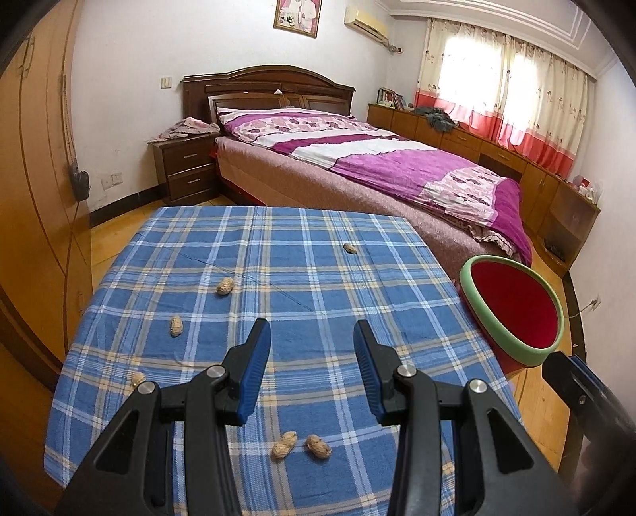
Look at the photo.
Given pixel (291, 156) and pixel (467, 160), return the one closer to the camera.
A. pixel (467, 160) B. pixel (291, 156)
B. pixel (291, 156)
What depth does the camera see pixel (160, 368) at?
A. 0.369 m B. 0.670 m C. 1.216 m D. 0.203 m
D. 0.203 m
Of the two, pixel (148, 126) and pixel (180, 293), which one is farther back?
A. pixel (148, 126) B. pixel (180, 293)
A. pixel (148, 126)
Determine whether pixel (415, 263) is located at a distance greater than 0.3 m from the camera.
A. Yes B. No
A. Yes
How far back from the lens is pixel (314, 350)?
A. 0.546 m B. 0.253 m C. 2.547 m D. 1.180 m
B. 0.253 m
